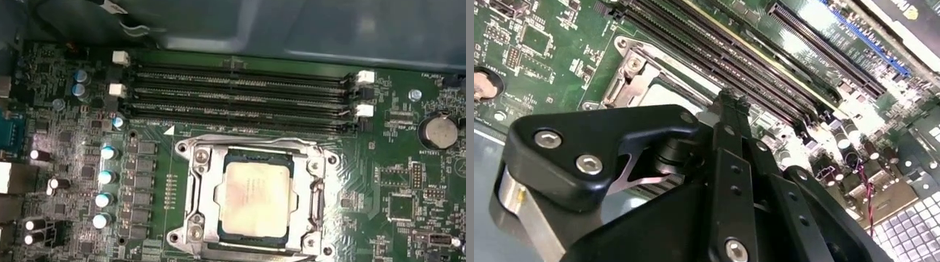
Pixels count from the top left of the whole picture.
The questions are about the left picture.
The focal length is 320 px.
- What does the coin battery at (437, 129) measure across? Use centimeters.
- about 2.5 cm
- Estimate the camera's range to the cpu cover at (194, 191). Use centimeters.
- about 19.5 cm
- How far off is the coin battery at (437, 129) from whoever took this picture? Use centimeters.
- about 19.8 cm
